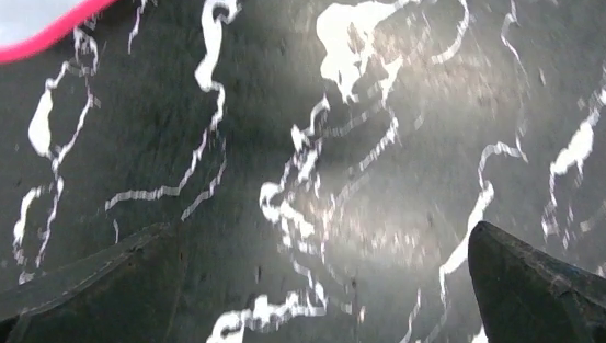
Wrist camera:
**Question:** Range to the spot at 465,173? Answer in mm.
**Answer:** 220 mm

**Question:** What depth does the camera see the spot at 10,284 at? Answer in mm.
**Answer:** 217 mm

**Question:** Is the spot at 370,155 less than 400 mm from the camera?
**Answer:** Yes

**Question:** What's the z-distance of the spot at 249,303 from the camera? Answer in mm.
**Answer:** 228 mm

**Question:** Compute the depth of the spot at 423,29 in camera coordinates. Answer in mm.
**Answer:** 202 mm

**Question:** Say how far the spot at 65,99 is from the spot at 465,173. Answer in mm.
**Answer:** 177 mm

**Question:** What's the depth to the spot at 161,128? Answer in mm.
**Answer:** 204 mm

